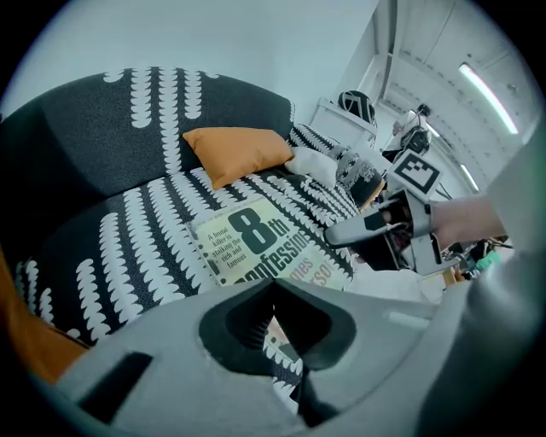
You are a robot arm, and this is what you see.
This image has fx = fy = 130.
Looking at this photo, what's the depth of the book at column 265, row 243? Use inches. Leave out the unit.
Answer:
8.3
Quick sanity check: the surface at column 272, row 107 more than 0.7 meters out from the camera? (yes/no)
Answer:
no
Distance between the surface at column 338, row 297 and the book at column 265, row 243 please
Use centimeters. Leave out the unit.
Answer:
15.5
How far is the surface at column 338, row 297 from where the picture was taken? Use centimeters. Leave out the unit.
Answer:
6.4
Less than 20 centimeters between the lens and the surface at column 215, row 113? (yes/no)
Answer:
no
